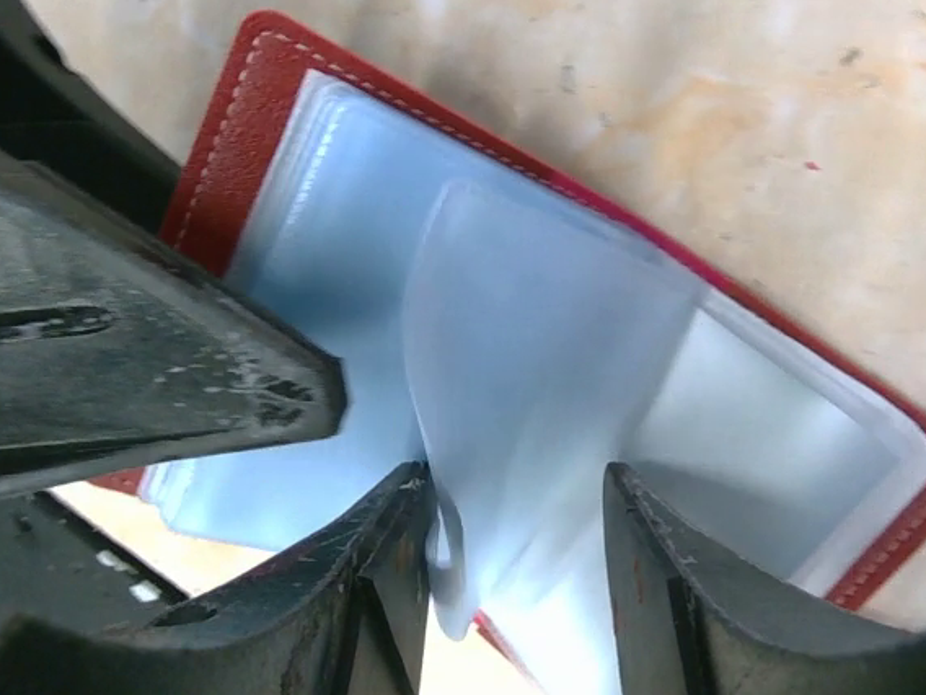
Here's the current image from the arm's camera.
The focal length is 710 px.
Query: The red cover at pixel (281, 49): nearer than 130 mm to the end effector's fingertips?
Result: Yes.
